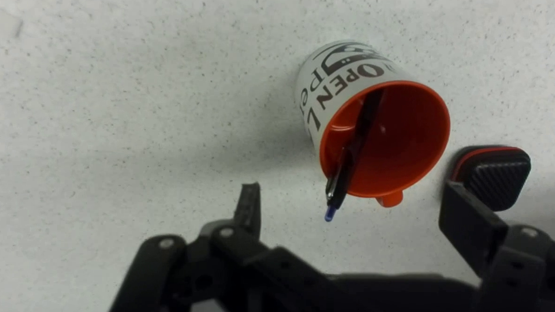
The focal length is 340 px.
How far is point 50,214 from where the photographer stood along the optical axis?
0.324 m

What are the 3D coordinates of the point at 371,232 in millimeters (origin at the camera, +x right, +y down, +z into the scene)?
(108, 88, 390)

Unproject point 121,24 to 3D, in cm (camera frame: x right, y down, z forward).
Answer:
(-11.2, -9.5, 24.8)

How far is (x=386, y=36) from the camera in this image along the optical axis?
0.274 m

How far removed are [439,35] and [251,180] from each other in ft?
0.677

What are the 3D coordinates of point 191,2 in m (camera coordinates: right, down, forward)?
(-0.061, -0.110, 0.245)

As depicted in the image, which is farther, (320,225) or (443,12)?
(320,225)

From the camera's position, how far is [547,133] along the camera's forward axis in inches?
13.55

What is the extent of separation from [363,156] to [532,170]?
236 mm

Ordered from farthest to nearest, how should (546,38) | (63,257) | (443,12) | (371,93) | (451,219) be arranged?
1. (63,257)
2. (546,38)
3. (443,12)
4. (371,93)
5. (451,219)

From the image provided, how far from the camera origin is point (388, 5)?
0.859ft

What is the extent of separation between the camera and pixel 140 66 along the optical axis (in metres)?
0.264

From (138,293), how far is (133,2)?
21.9 centimetres

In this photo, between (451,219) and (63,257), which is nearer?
(451,219)

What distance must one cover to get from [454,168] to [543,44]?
0.430ft

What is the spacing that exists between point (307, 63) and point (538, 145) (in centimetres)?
26.6

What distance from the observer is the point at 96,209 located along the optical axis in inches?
12.90

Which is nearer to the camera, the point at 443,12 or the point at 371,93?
the point at 371,93

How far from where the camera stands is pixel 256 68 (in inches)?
10.85

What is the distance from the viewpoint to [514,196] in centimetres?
34.3

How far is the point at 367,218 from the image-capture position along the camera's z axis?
0.378 m

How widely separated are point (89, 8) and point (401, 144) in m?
0.243

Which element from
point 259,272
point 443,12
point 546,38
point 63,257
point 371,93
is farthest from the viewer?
point 63,257
